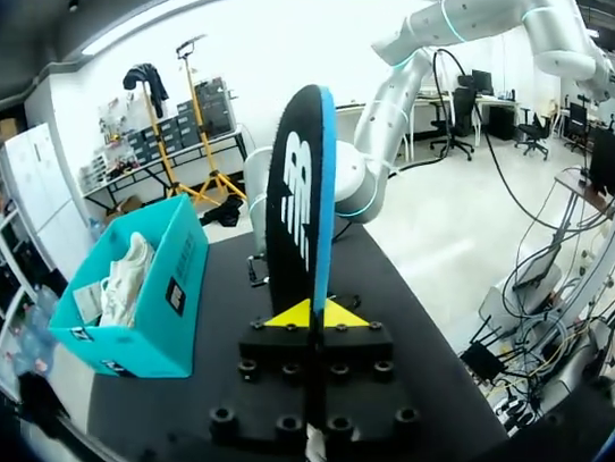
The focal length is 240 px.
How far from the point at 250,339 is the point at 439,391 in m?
0.315

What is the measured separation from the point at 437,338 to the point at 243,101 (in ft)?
9.645

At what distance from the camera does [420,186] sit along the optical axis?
2197 millimetres

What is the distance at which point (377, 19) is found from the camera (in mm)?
2120

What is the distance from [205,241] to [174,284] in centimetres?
24.6

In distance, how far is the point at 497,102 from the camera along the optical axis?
2435 mm

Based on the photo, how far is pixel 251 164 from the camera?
1.313 feet

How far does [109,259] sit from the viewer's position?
0.486 meters

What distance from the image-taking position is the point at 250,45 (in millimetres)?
2123

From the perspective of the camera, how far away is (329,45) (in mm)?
2287

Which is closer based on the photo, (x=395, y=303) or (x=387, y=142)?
(x=395, y=303)

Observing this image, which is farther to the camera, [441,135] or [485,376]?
[441,135]

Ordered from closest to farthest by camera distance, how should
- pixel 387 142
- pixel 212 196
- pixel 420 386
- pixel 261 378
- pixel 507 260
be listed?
pixel 261 378
pixel 420 386
pixel 387 142
pixel 507 260
pixel 212 196

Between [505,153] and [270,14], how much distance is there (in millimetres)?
3735

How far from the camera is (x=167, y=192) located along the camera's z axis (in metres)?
2.722

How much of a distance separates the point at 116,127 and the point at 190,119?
48.58 inches

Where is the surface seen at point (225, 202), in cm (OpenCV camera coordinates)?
(-86.4, -29.0, 239.8)

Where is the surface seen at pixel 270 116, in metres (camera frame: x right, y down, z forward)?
(-0.460, -1.396, 2.670)

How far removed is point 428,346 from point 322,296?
0.992 feet

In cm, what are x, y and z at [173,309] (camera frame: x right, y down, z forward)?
(-23.0, 13.7, 34.8)

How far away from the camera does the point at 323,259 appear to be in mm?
100

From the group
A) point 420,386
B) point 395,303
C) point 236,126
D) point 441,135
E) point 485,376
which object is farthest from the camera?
point 441,135

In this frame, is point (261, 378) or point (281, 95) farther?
point (281, 95)
